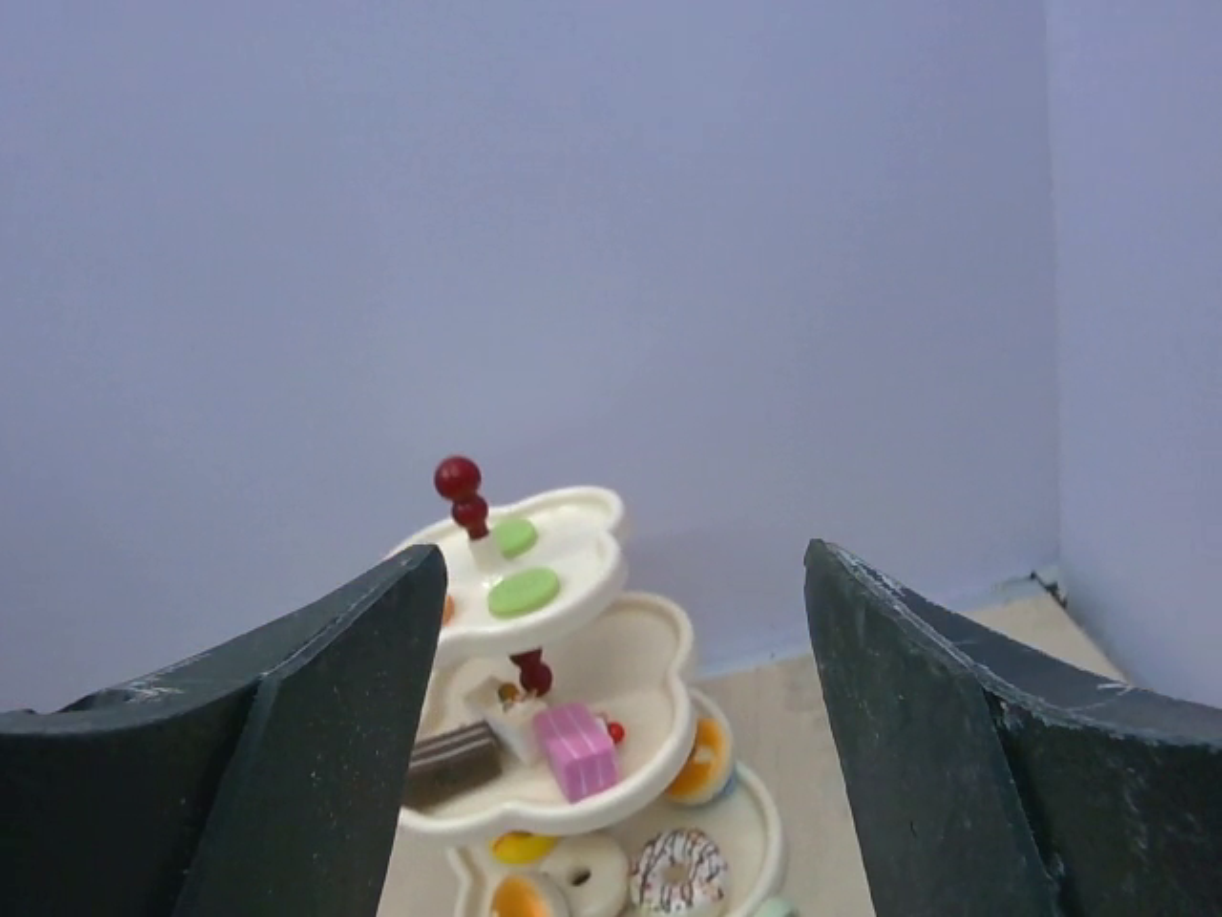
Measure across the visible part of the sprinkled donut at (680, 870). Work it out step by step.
True span ≈ 6.7 cm
Opposite edges: (631, 873), (728, 873)
Span in pixels = 728 - 631 = 97 px
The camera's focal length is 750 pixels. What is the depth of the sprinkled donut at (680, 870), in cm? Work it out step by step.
Distance = focal length * true span / span in pixels = 750 * 6.7 / 97 = 51.8 cm
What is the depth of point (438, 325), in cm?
58.1
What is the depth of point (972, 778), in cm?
7.7
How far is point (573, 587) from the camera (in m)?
0.445
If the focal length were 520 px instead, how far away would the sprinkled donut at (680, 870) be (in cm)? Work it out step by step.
Distance = focal length * true span / span in pixels = 520 * 6.7 / 97 = 35.9 cm
